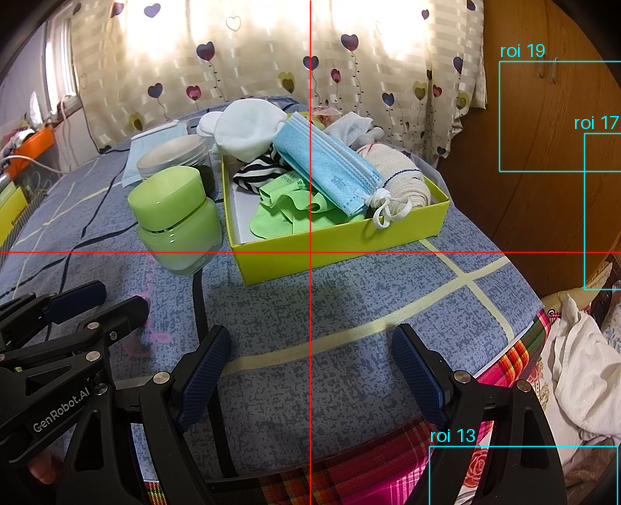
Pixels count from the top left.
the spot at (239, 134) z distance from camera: 6.6 inches
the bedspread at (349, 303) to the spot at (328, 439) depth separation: 1.9 inches
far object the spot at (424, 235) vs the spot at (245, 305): the spot at (424, 235)
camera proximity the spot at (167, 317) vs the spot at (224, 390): the spot at (224, 390)
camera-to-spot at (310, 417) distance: 3.6 inches
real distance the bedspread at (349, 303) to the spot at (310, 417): 2.6 inches
